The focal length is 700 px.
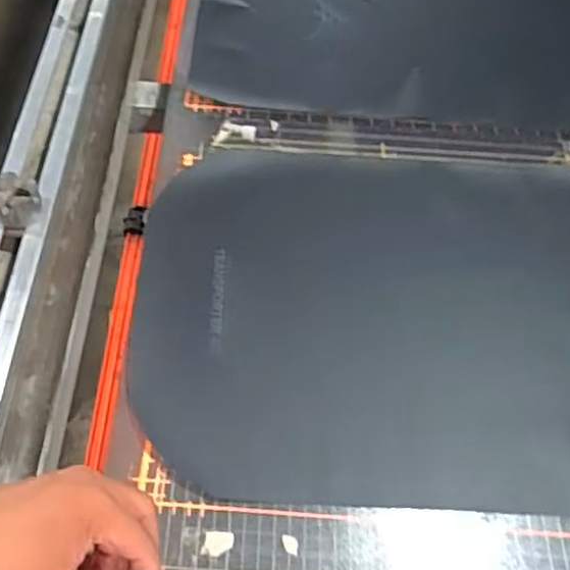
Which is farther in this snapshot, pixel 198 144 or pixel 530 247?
pixel 198 144

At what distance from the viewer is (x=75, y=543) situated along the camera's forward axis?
372 millimetres

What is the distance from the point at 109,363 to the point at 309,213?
39.7 centimetres

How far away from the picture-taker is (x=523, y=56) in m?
0.767

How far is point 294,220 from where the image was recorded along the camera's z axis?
23.14 inches

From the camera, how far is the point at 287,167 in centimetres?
61.6

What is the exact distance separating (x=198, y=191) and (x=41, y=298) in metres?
0.160

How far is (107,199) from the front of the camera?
631mm

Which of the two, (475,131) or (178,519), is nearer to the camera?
(178,519)

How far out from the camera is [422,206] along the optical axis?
60.2 cm

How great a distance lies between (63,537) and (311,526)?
0.543 ft

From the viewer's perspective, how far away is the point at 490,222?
60.1 cm

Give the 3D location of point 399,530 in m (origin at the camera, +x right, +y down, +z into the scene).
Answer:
(0.075, 0.163, 0.464)

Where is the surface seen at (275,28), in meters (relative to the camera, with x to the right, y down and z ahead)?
(-0.012, -0.277, 0.776)

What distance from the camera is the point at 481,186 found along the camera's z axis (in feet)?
2.035

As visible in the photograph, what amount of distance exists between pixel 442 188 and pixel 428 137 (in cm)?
8.8

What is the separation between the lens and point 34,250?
0.532 metres

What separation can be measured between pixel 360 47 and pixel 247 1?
0.136 metres

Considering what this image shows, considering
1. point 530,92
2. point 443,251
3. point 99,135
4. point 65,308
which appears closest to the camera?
point 65,308

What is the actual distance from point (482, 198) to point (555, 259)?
77mm

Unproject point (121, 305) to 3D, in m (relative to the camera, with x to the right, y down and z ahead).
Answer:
(-0.200, 0.025, 0.845)

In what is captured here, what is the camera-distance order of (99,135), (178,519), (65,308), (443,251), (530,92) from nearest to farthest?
1. (178,519)
2. (65,308)
3. (443,251)
4. (99,135)
5. (530,92)

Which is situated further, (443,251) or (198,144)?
(198,144)
